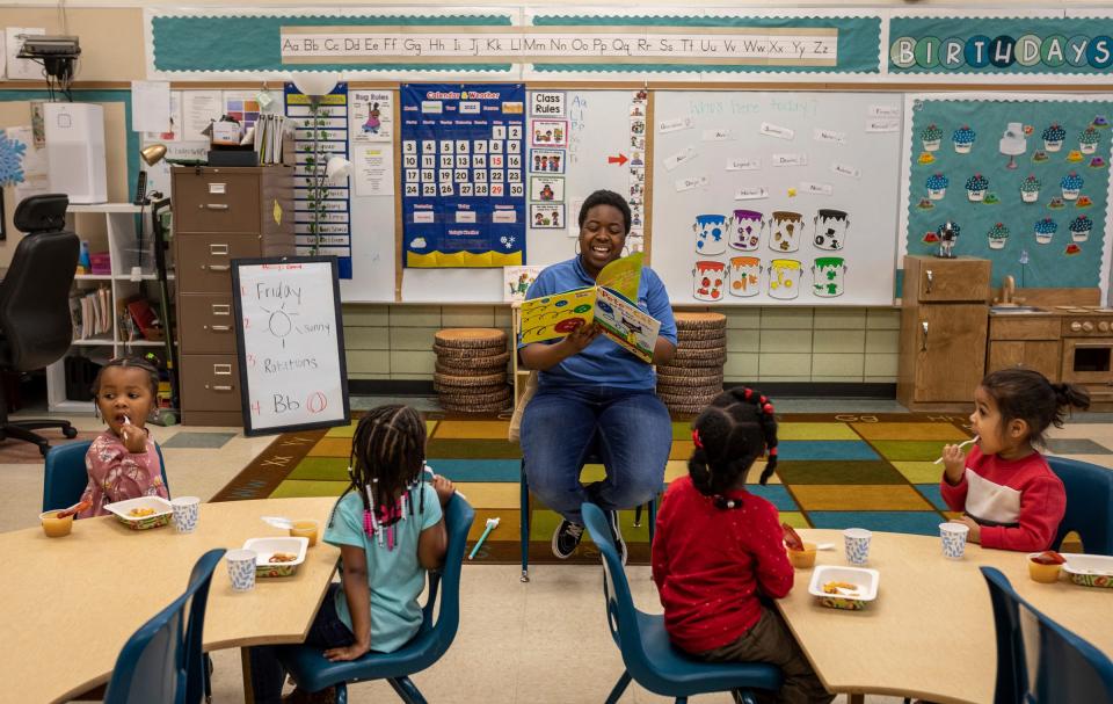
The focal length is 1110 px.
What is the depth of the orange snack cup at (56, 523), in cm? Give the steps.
Edges: (39, 520), (73, 520)
Real size ≈ 8.0 cm
Size in the image = 73 - 39 = 34 px
Distance from the camera = focal length * real size / size in the image = 1110 * 8.0 / 34 = 261.2 cm
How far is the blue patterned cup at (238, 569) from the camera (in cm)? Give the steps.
Edges: (240, 548), (240, 591)
Real size ≈ 9.2 cm
Size in the image = 591 - 548 = 43 px
Distance from the camera = focal length * real size / size in the image = 1110 * 9.2 / 43 = 237.5 cm
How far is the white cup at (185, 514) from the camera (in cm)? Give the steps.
Edges: (184, 496), (184, 533)
Real size ≈ 9.0 cm
Size in the image = 533 - 496 = 37 px
Distance from the camera = focal length * real size / size in the image = 1110 * 9.0 / 37 = 270.0 cm
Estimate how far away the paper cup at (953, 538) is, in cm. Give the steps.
Edges: (953, 521), (953, 558)
Real size ≈ 8.6 cm
Size in the image = 558 - 521 = 37 px
Distance from the camera = focal length * real size / size in the image = 1110 * 8.6 / 37 = 258.0 cm
